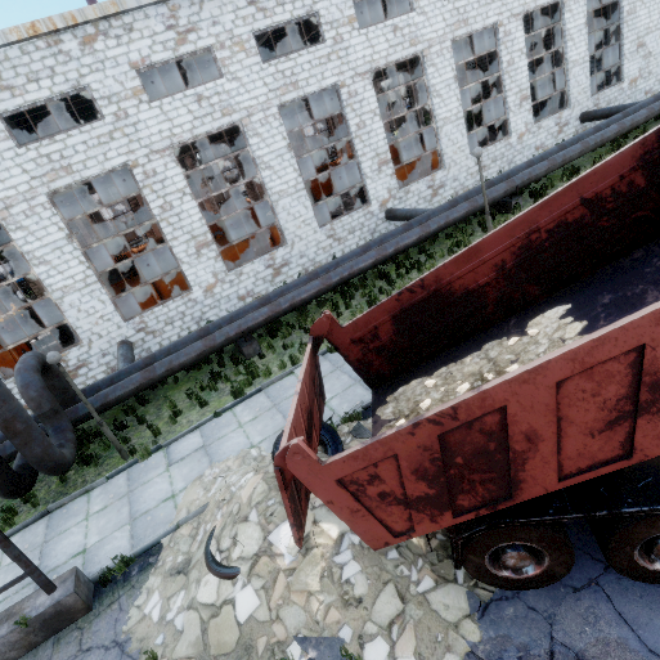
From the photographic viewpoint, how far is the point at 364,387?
33.5 ft

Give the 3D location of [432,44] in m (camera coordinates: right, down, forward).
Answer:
(4.48, -12.61, 18.32)

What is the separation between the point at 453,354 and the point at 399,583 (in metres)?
3.44

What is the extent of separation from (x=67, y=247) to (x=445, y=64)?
17.8m

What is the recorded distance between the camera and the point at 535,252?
6.13m

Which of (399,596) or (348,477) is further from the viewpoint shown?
(399,596)

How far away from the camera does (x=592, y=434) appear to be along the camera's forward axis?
154 inches

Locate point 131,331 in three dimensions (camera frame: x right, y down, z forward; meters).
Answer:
(-7.79, 0.05, 15.64)

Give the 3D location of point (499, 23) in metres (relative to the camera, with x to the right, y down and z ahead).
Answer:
(7.89, -14.35, 19.65)

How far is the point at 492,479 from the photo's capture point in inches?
170

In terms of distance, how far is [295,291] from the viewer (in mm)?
13854

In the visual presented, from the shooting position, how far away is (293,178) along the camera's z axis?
670 inches

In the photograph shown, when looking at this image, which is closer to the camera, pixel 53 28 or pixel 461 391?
pixel 461 391

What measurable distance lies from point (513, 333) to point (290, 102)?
1420cm

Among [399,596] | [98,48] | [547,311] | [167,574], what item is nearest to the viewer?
[399,596]

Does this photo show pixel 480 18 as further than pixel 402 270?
Yes

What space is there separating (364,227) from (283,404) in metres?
11.2

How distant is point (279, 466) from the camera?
460 cm

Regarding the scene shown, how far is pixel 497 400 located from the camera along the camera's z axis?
379 cm

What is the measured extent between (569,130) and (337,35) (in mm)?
14909

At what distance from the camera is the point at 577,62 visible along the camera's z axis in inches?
887

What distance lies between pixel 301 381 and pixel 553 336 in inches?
136

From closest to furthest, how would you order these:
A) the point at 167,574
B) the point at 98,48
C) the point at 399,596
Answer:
the point at 399,596 → the point at 167,574 → the point at 98,48
